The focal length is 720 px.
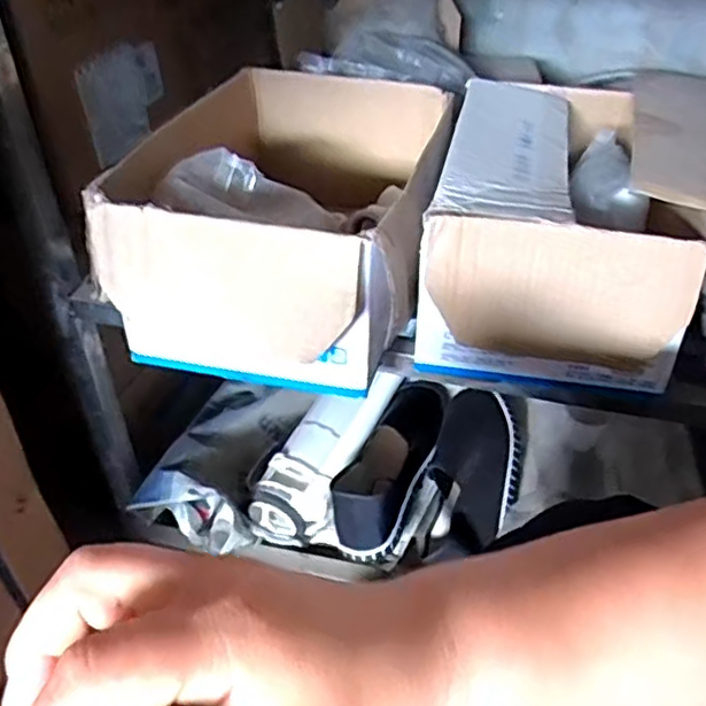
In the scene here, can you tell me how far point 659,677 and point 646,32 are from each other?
3.691 feet

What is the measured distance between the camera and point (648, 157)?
60.0 centimetres

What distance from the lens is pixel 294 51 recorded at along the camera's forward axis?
2.601ft

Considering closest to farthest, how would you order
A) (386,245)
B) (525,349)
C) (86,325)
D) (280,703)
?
(280,703)
(386,245)
(525,349)
(86,325)

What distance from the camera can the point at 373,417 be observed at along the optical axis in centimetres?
91.3

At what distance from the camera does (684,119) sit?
62.9cm

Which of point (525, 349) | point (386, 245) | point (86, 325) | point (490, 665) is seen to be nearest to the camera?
point (490, 665)

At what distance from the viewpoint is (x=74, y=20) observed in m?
0.68

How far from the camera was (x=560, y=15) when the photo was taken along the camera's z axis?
1102 millimetres

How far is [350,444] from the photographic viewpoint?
2.990 ft

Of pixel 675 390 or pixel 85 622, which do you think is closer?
pixel 85 622

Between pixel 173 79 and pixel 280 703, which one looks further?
pixel 173 79

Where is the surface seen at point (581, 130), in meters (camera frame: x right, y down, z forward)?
(0.248, -0.243, 0.763)

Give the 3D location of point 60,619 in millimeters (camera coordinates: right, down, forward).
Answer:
(-82, 75, 213)

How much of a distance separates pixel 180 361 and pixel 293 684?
1.352 ft

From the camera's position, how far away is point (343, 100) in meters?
0.72

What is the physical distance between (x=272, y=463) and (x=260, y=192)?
400mm

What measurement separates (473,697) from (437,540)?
603 mm

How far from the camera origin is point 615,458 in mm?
848

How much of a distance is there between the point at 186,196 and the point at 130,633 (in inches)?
17.39

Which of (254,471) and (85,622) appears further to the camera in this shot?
(254,471)

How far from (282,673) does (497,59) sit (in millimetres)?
1152

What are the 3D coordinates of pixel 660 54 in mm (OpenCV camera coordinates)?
(516, -502, 1163)
